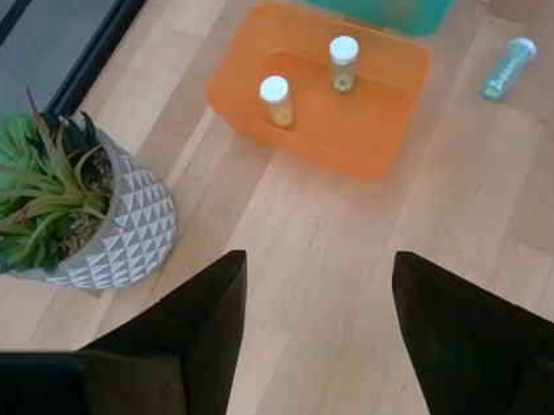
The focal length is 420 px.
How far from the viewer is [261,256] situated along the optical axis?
0.416 m

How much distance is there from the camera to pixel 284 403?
37.6cm

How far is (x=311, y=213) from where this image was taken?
42.1 centimetres

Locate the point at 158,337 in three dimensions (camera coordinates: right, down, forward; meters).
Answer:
(-0.018, 0.020, 0.065)

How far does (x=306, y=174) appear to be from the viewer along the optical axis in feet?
1.423

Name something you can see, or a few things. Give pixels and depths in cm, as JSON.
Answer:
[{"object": "orange bin", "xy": [323, 89], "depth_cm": 45.7}, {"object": "potted plant", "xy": [56, 206], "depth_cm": 29.2}]

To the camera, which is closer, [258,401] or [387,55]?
[258,401]

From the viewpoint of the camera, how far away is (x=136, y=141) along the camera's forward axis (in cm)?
47.1

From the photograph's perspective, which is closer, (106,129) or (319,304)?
(319,304)

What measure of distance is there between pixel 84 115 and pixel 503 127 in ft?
1.267

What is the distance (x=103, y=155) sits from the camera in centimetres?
32.6

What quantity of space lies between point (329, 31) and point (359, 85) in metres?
0.067

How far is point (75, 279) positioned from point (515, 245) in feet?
1.262

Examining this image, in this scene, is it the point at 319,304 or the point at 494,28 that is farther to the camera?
the point at 494,28

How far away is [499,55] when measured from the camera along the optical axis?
0.441m

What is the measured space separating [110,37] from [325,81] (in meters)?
0.266

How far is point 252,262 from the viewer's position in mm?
415

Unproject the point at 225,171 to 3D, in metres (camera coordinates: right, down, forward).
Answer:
(-0.054, -0.038, 0.447)
